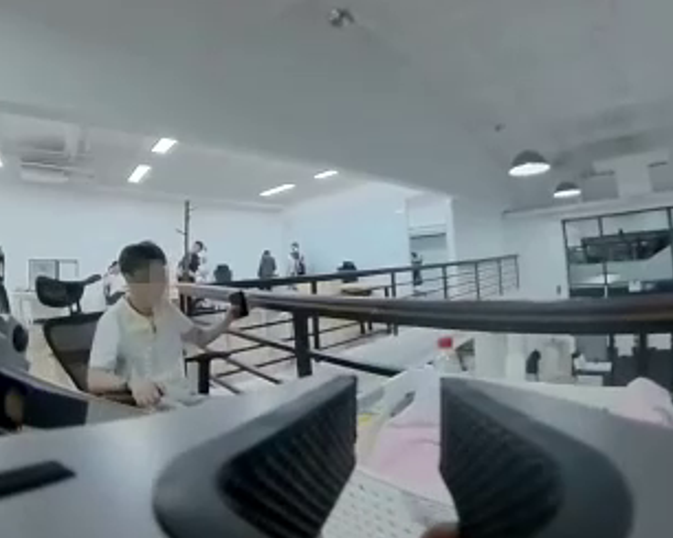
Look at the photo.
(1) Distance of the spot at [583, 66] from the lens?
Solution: 2.85 m
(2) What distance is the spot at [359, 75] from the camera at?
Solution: 3.23 m
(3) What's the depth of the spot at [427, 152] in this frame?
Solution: 4.12 m
